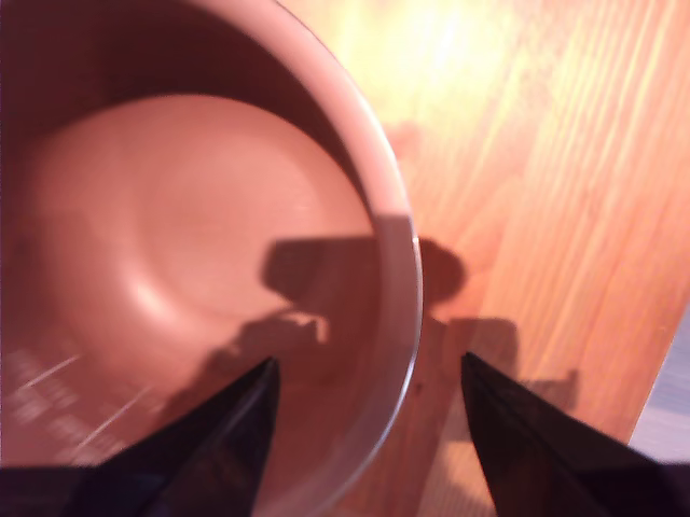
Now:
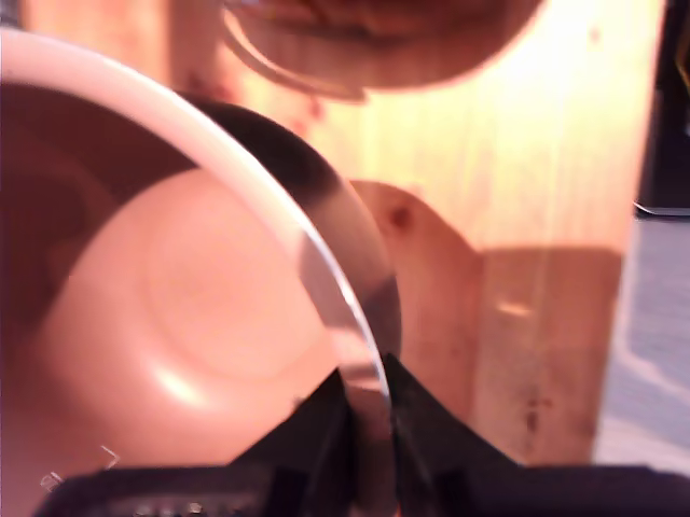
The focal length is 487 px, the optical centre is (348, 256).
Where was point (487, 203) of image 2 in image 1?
[523, 171]
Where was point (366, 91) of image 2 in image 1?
out of view
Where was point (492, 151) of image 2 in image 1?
[549, 90]
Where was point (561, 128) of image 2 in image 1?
[658, 76]
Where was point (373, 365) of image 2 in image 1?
moved
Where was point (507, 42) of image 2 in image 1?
out of view
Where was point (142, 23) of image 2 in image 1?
out of view
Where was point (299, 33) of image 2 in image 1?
out of view
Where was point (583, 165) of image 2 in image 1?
[676, 138]
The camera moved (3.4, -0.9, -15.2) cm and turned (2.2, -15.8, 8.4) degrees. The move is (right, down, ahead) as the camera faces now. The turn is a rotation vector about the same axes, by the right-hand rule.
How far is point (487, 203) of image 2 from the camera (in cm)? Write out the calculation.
In image 1: (523, 171)
Lens distortion: small
Corrected for the turn = (523, 171) rotated by (-2.2, 15.8, -8.4) degrees = (677, 140)
Parallax in x = 677 − 487 = 190 px
Pixels from centre = 677 − 348 = 329 px
Depth = (focal length × move right − pixels from centre × move ahead) ÷ parallax = (487 × 3.4 − 329 × (-15.2)) ÷ 190 = (1655.8 − (-5000.8)) ÷ 190 = 6656.6 ÷ 190 = 35.0 cm
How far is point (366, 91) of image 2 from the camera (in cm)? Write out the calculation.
In image 1: out of view, so can't triangulate
Depth ≈ 36.9 cm
